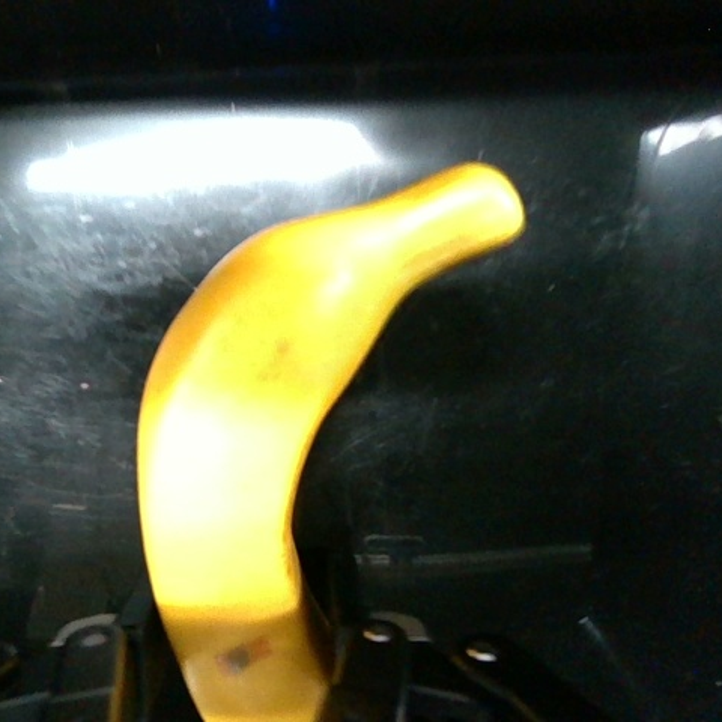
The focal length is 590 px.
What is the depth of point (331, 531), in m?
0.16
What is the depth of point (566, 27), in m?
0.12
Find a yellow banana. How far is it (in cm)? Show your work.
Position in the image: (254, 452)
Edges: (180, 670), (377, 201)
Apparent span = √((377 - 180)² + (670 - 201)²) = 509 px
Actual span ≈ 10.2 cm
Distance = focal length · actual span / apparent span = 590 · 10.2 / 509 = 11.8 cm
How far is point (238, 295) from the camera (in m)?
0.11
